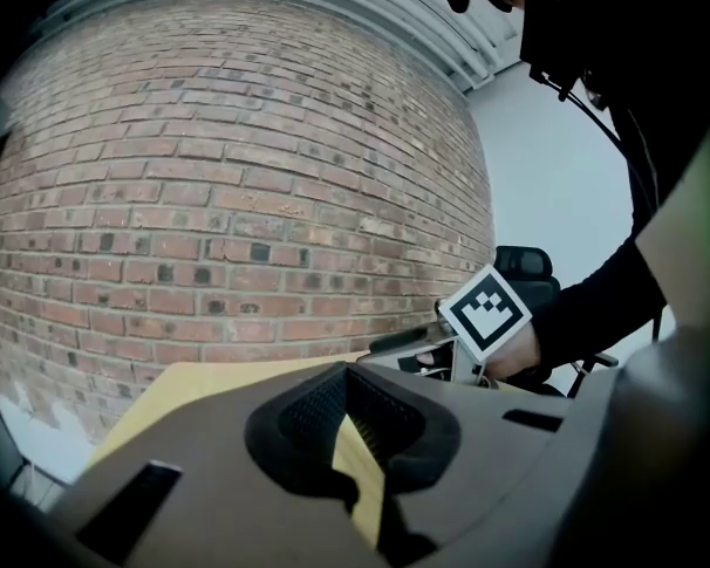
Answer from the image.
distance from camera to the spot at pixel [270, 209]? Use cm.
36.0 cm
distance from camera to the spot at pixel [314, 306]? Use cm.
43.0 cm
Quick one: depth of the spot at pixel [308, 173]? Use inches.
15.7 in
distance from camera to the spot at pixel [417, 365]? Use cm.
18.4 cm
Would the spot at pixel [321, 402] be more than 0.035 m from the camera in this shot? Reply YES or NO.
YES
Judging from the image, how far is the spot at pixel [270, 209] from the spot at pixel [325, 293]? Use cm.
24.3 cm
